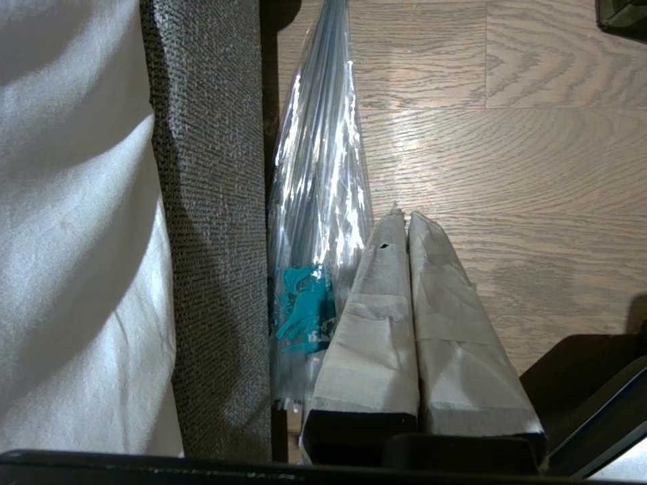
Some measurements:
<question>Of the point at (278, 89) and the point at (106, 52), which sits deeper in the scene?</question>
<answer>Farther: the point at (278, 89)</answer>
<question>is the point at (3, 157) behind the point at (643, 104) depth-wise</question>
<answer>No</answer>
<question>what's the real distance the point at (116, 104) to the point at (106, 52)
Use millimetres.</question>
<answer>About 23 millimeters.</answer>
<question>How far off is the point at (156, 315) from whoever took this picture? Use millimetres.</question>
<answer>It's 239 millimeters away.</answer>
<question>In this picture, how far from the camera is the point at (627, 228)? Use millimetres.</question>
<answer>I'd estimate 515 millimeters.</answer>
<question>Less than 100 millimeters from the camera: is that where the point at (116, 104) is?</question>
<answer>No</answer>
